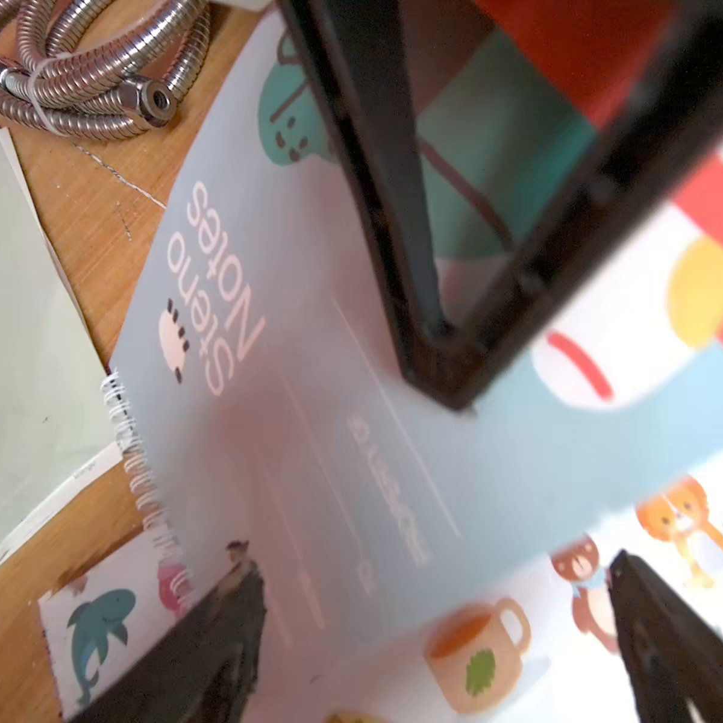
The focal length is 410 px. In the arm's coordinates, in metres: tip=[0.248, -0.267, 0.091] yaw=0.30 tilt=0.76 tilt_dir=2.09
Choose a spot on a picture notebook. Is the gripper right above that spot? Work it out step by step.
Picture notebook: pixel (716, 564)
Spot straight below the gripper: (456, 536)
Gap right in the image ≈ 0.092 m
Gap up in the image ≈ -0.007 m
Image right, in the arm's axes = (cos(yaw), sin(yaw)) = (cos(0.30), sin(0.30)) = (0.955, 0.296)
Image up, in the arm's axes = (-sin(yaw), cos(yaw)) = (-0.296, 0.955)
Move = gap right × image right + gap up × image up = 0.092 × (0.955, 0.296) + (-0.007) × (-0.296, 0.955) = (0.090, 0.021) m
New position = tip + move = (0.248, -0.267) + (0.090, 0.021) = (0.338, -0.246) m
Distance to move = √(0.090² + 0.021²) = 0.092 m
Lined up (within 0.02 m)? 0.092 ≥ 0.02, so no
